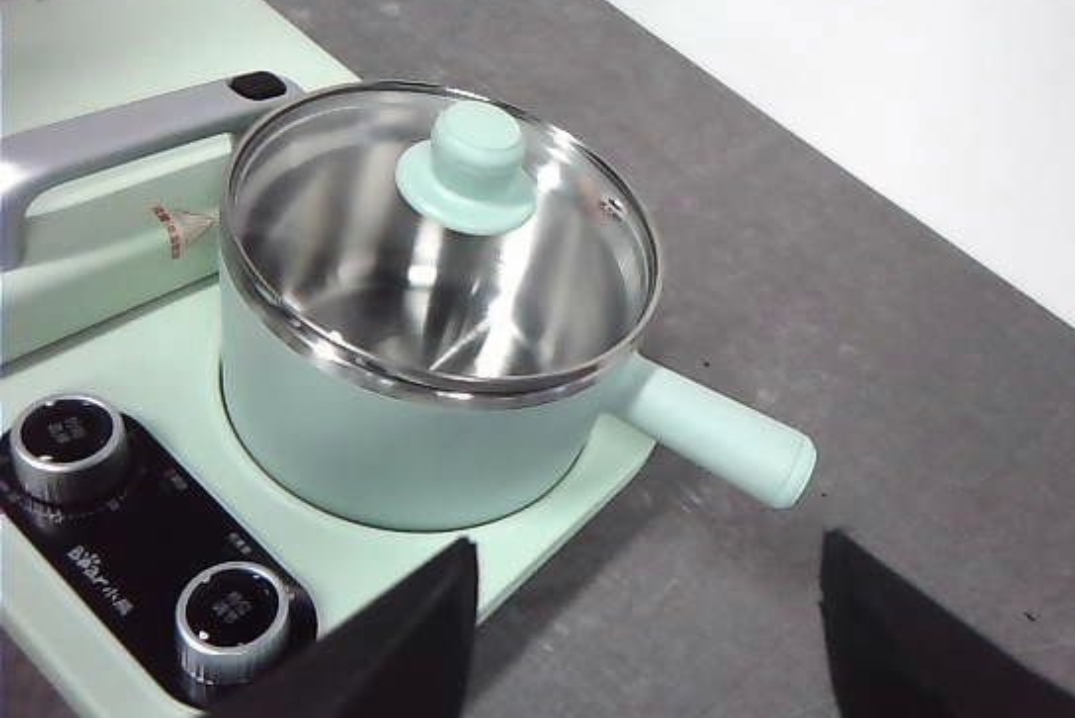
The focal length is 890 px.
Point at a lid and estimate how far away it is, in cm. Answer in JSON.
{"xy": [495, 283], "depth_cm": 35.7}
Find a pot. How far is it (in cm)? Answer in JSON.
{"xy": [398, 216], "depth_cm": 34.4}
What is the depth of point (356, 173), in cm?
34.3
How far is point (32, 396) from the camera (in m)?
0.323
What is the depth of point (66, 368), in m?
0.334
